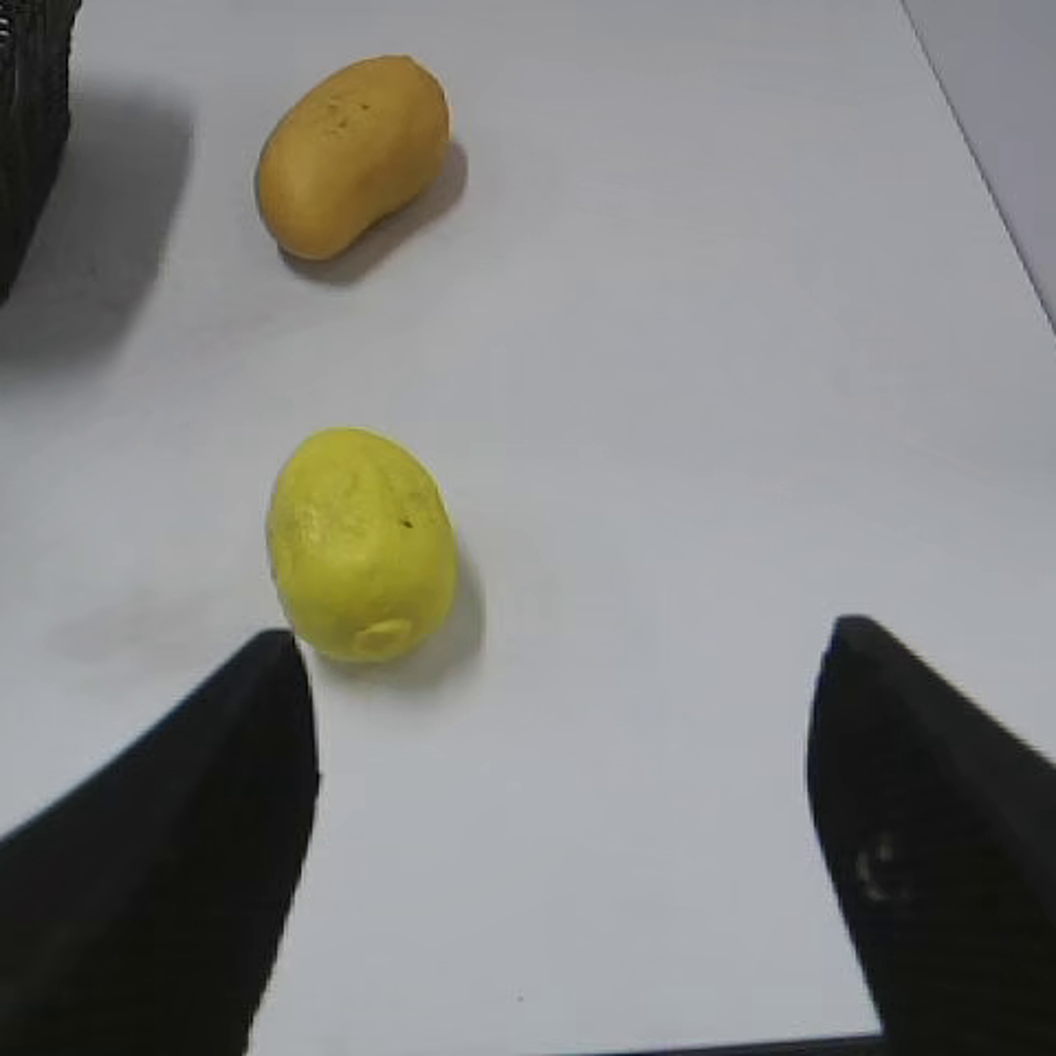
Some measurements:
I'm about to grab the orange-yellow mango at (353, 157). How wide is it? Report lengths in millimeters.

about 64 millimeters

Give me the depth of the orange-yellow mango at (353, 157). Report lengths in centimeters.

about 46.3 centimeters

